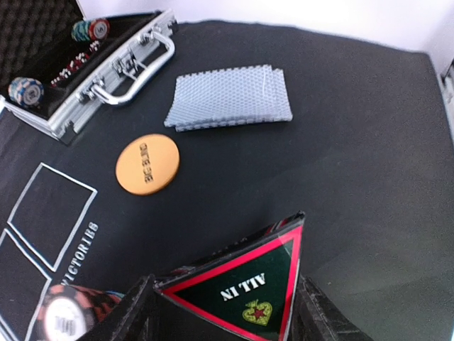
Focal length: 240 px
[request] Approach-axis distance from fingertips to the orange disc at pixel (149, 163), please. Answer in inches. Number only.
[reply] 3.4
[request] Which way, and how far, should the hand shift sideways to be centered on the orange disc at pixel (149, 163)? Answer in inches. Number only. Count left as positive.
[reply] 2.1
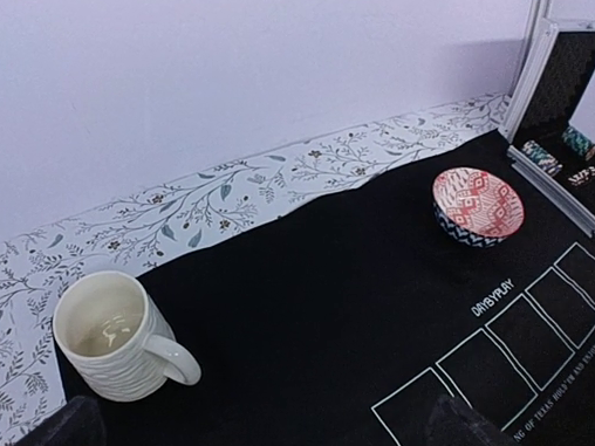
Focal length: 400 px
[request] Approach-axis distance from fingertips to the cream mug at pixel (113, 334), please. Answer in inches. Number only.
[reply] 8.7
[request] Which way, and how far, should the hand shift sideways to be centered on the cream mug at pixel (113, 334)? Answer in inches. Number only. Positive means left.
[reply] 6.0
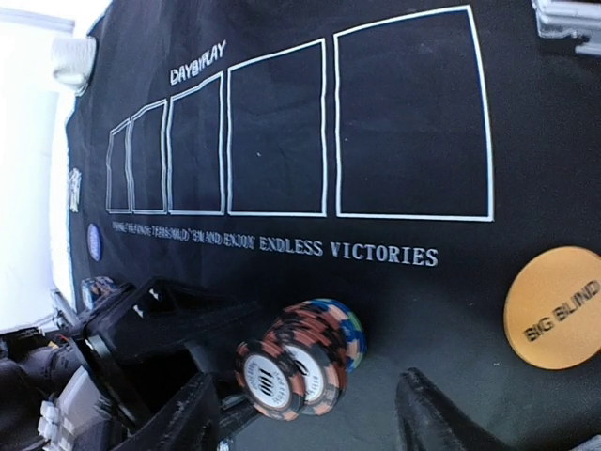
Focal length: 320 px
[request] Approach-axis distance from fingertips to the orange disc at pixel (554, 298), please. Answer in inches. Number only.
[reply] 0.3
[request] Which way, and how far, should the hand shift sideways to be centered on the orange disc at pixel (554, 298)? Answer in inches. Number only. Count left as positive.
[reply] -3.7
